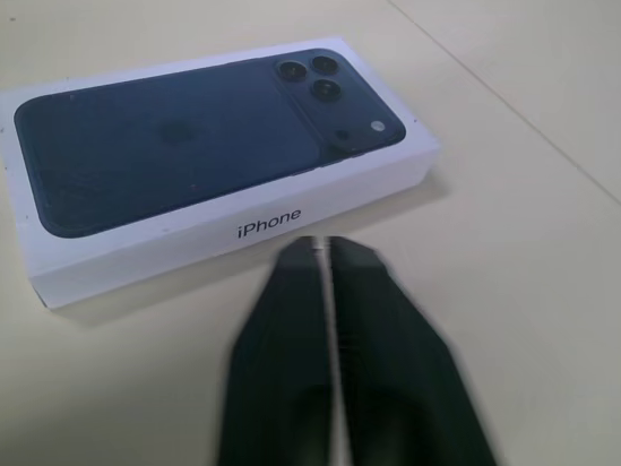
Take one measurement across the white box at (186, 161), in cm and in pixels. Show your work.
True size ≈ 17.6 cm
Opposite edges: (11, 204), (408, 108)
Size in the image = √((408 − 11)² + (204 − 108)²) = 408 px
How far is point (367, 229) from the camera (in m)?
0.205
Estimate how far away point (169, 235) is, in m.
0.155
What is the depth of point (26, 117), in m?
0.175
